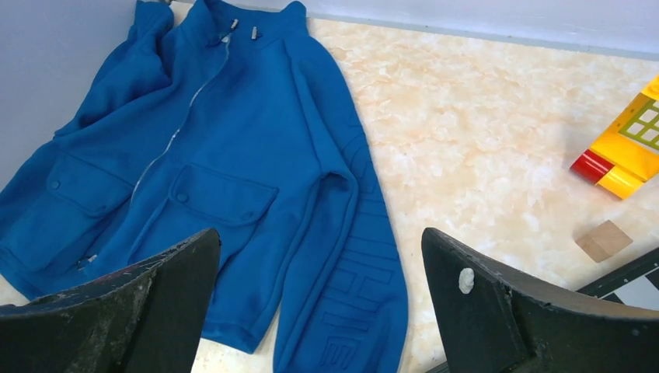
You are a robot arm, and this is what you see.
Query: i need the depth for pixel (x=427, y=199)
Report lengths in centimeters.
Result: Relative to the camera, pixel (x=427, y=199) sits at a depth of 44.4cm.
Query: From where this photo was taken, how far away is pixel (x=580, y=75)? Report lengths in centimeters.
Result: From the lens, pixel (x=580, y=75) is about 48.4cm away.
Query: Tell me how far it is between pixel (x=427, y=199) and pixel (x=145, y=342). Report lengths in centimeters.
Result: Going straight from pixel (x=427, y=199) to pixel (x=145, y=342) covers 40.0cm.
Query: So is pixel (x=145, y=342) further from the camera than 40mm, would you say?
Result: yes
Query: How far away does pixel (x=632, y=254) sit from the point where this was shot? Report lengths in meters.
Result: Along the camera's viewing axis, pixel (x=632, y=254) is 0.368m out.
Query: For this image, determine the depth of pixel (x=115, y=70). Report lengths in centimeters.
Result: The camera sees pixel (x=115, y=70) at a depth of 57.4cm.
